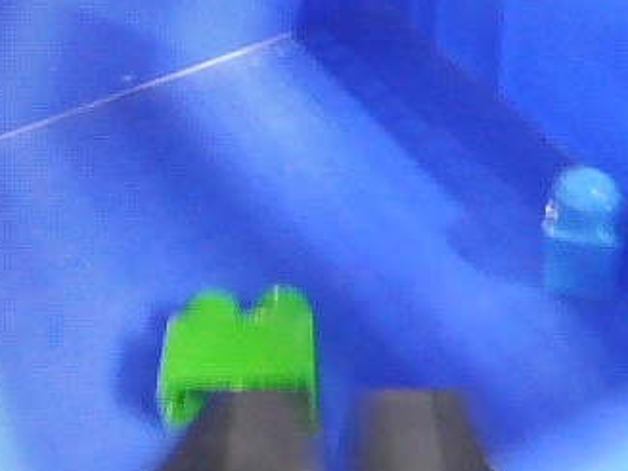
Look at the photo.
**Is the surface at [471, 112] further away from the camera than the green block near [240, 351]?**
Yes.

